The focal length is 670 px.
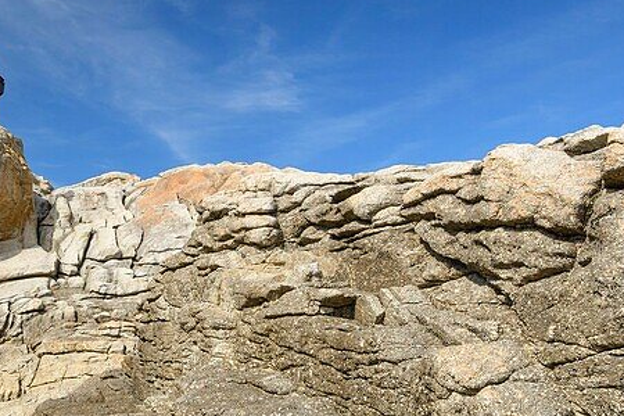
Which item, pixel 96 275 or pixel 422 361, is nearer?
pixel 422 361

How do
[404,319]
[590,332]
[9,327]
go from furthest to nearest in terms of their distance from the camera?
[9,327]
[404,319]
[590,332]

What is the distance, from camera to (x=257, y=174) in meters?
23.4

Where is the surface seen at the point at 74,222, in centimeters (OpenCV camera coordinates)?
(-942, 61, 2521)

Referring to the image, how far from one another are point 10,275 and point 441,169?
1531 cm

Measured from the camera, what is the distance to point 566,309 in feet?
40.8

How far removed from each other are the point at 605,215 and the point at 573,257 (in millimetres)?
894

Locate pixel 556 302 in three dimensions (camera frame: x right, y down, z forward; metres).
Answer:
(4.26, 1.74, 12.60)

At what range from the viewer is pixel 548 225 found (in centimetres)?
1303

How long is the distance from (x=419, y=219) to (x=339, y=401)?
4472 millimetres

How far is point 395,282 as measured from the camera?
50.1 ft

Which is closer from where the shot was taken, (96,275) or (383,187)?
(383,187)

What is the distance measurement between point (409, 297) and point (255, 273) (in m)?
4.36

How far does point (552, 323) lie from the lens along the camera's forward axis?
12484 mm

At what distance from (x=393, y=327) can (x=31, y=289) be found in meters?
14.0

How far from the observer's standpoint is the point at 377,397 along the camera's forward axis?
1320 cm

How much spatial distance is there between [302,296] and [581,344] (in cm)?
580

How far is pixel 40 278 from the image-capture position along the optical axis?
73.9ft

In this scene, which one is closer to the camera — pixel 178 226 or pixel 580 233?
pixel 580 233

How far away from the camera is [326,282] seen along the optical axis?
16028 mm

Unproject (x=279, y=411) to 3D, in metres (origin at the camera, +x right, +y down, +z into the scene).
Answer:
(-0.72, 4.14, 13.37)

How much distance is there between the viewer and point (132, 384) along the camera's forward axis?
57.3 ft

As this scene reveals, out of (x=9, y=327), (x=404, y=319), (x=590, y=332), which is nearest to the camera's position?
(x=590, y=332)
